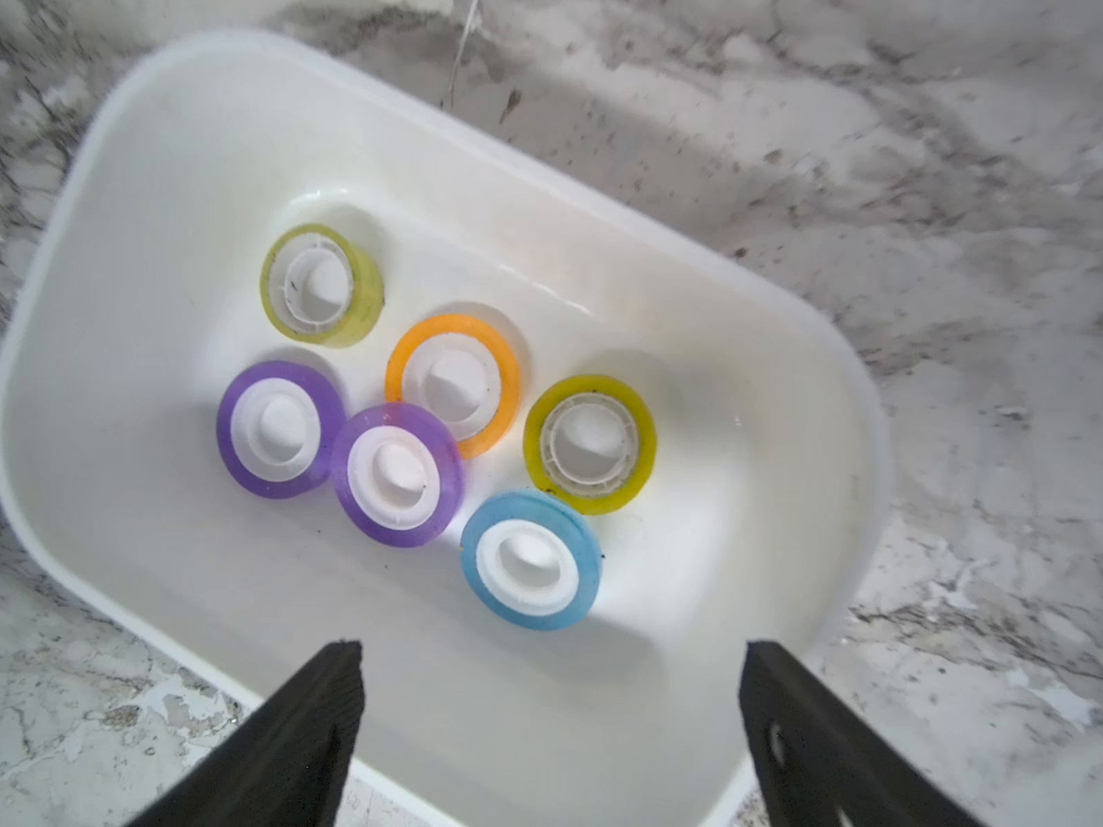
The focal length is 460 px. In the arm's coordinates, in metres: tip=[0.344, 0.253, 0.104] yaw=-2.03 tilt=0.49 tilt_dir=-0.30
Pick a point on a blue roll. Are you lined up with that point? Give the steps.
Blue roll: at (529, 541)
Spot straight below the gripper: (558, 559)
Error right in the picture ≈ -0.013 m
Error up in the picture ≈ 0.003 m
Picture right, in the arm's axes = (cos(yaw), sin(yaw)) = (cos(-2.03), sin(-2.03)) = (-0.443, -0.896)
Picture up, in the arm's axes = (-sin(yaw), cos(yaw)) = (0.896, -0.443)
Move = error right * picture right + error up * picture up = -0.013 * (-0.443, -0.896) + 0.003 * (0.896, -0.443) = (0.008, 0.010) m
New position = tip + move = (0.344, 0.253) + (0.008, 0.010) = (0.352, 0.263) m
Distance to move = sqrt(0.008^2 + 0.010^2) = 0.013 m
Lined up (within 0.02 m)? 0.013 < 0.02, so yes
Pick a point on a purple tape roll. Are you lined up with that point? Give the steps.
Purple tape roll: at (280, 420)
Spot straight below the gripper: (558, 559)
Error right in the picture ≈ -0.120 m
Error up in the picture ≈ 0.047 m
Picture right, in the arm's axes = (cos(yaw), sin(yaw)) = (cos(-2.03), sin(-2.03)) = (-0.443, -0.896)
Picture up, in the arm's axes = (-sin(yaw), cos(yaw)) = (0.896, -0.443)
Move = error right * picture right + error up * picture up = -0.120 * (-0.443, -0.896) + 0.047 * (0.896, -0.443) = (0.095, 0.087) m
New position = tip + move = (0.344, 0.253) + (0.095, 0.087) = (0.439, 0.340) m
Distance to move = sqrt(0.095^2 + 0.087^2) = 0.129 m
Lined up (within 0.02 m)? 0.129 >= 0.02, so no
